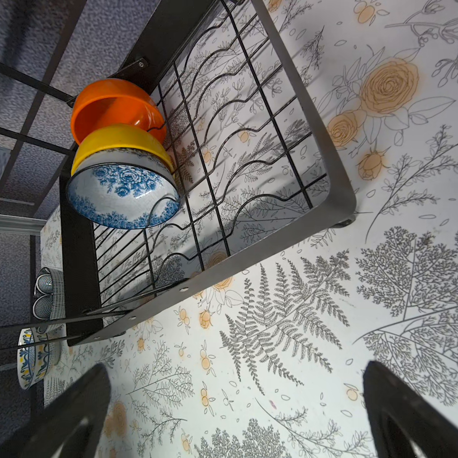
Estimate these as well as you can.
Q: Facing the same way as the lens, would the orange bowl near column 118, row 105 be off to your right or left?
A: left
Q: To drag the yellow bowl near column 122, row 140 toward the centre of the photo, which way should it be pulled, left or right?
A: right
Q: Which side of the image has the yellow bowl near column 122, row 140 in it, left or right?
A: left
